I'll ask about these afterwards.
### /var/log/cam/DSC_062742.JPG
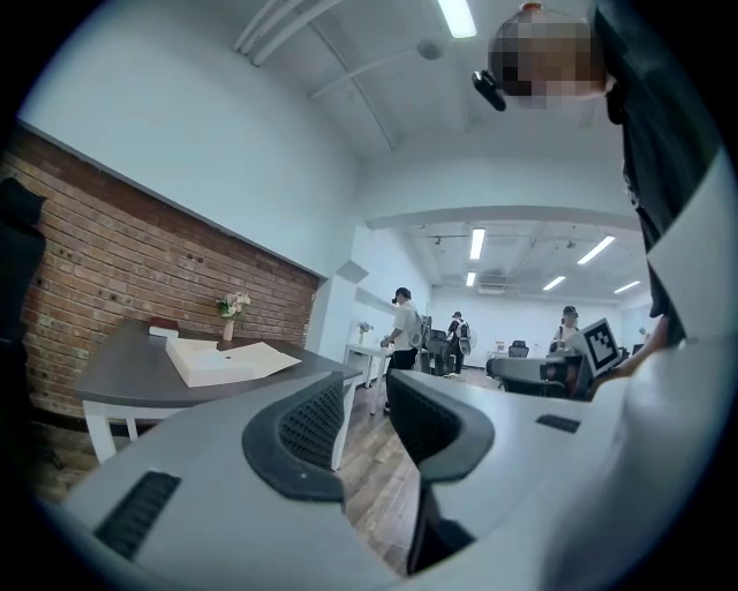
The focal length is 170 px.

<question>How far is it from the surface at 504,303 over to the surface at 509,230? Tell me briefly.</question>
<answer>Close to 3.06 m.</answer>
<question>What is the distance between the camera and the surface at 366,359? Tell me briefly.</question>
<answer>Depth: 2.65 m.</answer>
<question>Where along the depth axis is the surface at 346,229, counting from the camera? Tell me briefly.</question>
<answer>1.78 m or so.</answer>
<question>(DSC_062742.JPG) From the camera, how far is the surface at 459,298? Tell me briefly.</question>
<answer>5.39 m, roughly.</answer>
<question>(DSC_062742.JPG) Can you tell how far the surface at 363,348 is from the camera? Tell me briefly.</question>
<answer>It's 2.10 m away.</answer>
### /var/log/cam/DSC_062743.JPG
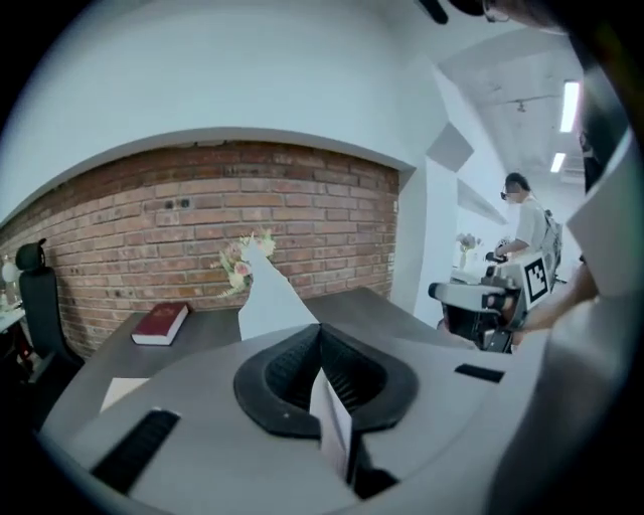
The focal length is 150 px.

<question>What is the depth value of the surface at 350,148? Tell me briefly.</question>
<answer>0.56 m.</answer>
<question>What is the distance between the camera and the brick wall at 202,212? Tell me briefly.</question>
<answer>About 0.50 m.</answer>
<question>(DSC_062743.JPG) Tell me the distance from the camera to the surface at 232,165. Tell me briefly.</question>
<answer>The surface at 232,165 sits about 0.50 m away.</answer>
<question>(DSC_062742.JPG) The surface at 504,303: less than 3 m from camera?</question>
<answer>Nope.</answer>
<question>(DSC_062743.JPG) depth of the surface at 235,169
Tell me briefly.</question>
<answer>Somewhere near 0.51 m.</answer>
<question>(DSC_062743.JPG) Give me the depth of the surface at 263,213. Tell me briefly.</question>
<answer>Its depth is about 0.59 m.</answer>
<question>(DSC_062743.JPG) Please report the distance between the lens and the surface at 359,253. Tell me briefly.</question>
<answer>I'd say 0.80 m.</answer>
